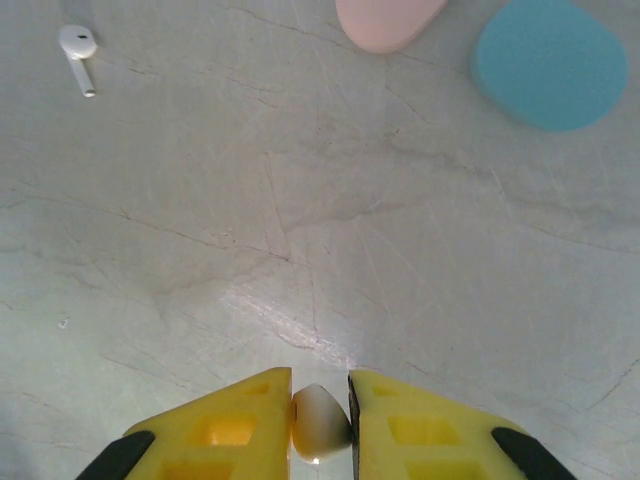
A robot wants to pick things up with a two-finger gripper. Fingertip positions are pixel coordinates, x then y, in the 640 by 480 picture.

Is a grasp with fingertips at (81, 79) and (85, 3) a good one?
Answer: No

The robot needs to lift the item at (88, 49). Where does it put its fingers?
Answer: [[66, 5], [96, 81]]

